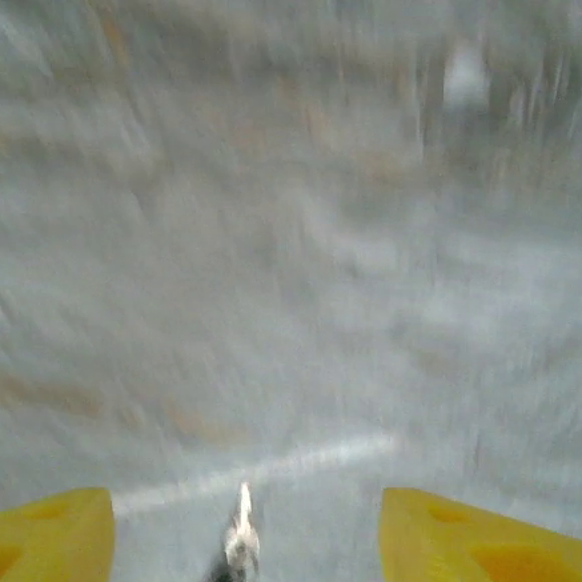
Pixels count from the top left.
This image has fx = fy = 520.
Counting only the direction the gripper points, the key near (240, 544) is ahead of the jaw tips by 78 millimetres.
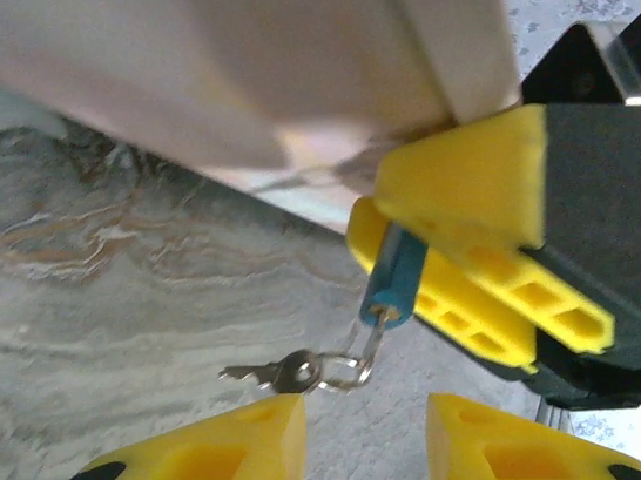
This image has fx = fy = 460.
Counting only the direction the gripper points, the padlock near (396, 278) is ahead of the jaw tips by 23 millimetres.
